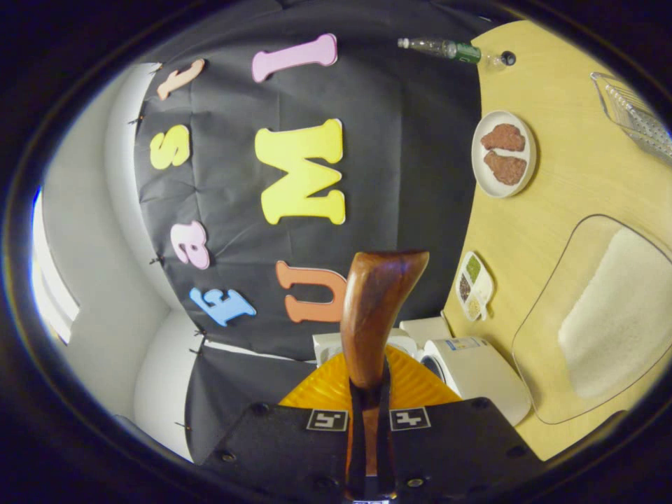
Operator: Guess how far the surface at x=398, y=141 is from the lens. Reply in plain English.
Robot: It's 53.9 cm away.
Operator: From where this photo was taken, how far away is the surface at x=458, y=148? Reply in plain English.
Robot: About 51.0 cm from the camera.
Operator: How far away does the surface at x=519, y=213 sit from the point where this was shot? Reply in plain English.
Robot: The camera is 33.1 cm from the surface at x=519, y=213.
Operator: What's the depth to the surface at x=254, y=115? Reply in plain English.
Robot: It's about 56.9 cm away.
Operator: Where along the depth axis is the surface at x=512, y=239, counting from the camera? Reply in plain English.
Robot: 35.8 cm or so.
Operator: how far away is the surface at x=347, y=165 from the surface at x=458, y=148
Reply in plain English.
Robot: Just about 33.6 cm.
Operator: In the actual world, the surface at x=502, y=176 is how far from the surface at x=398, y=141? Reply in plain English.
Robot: I get 30.9 cm.
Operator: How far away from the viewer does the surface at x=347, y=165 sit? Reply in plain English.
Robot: Depth: 61.1 cm.
